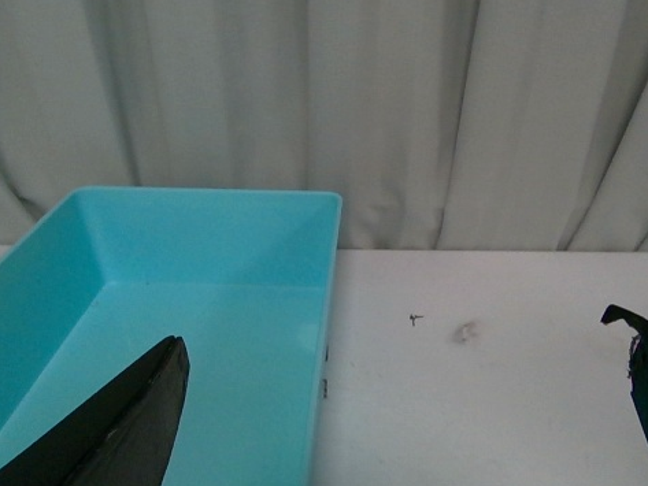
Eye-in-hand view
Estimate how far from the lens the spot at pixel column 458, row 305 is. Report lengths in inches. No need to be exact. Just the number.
20
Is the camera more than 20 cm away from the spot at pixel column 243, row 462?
Yep.
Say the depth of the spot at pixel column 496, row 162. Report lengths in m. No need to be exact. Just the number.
0.50
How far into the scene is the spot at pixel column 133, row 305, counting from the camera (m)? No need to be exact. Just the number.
0.52
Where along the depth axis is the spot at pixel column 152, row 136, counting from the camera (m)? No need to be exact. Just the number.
0.51
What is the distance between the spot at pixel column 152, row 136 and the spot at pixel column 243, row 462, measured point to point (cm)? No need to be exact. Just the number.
30
